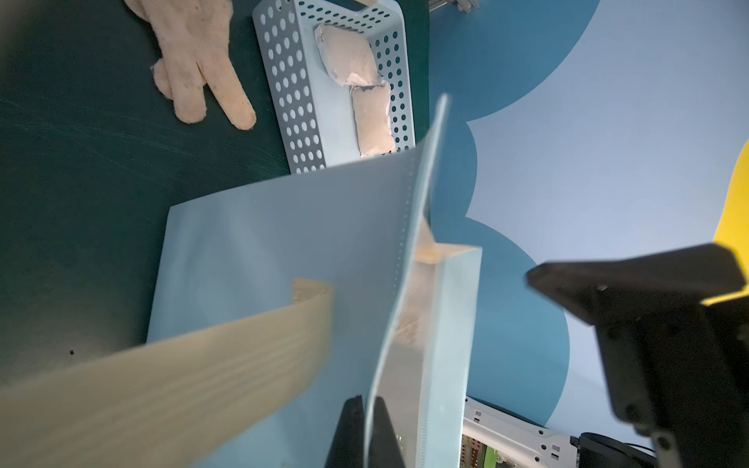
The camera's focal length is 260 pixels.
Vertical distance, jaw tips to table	25.6 centimetres.
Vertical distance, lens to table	30.7 centimetres.
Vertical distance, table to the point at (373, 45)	2.9 centimetres.
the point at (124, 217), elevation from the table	0.0 centimetres.
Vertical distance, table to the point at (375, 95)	4.2 centimetres.
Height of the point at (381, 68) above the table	3.9 centimetres.
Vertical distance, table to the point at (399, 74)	6.9 centimetres.
